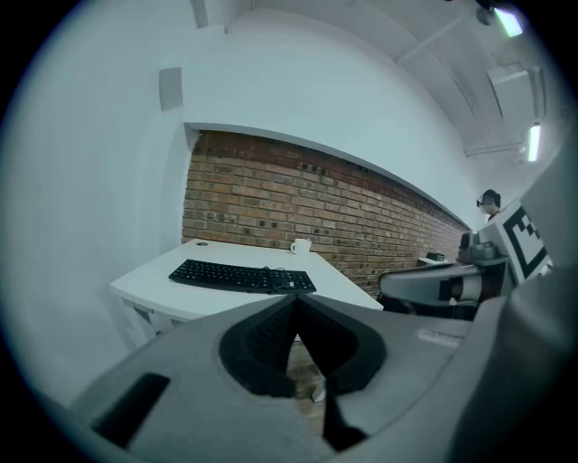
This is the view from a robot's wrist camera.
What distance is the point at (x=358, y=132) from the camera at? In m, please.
0.73
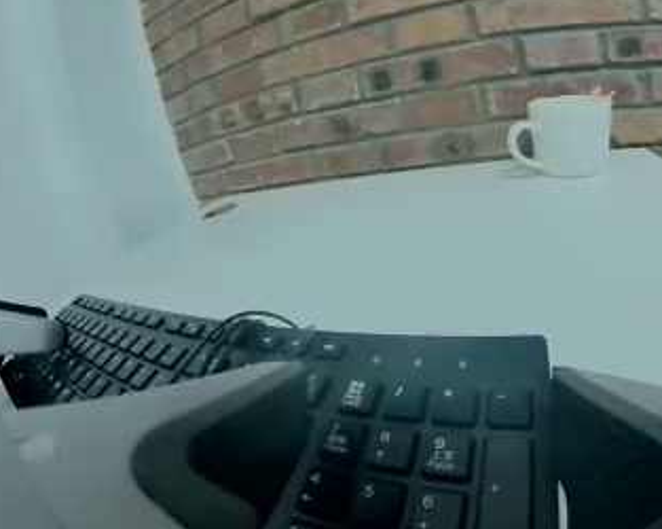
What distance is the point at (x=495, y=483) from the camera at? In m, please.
0.08
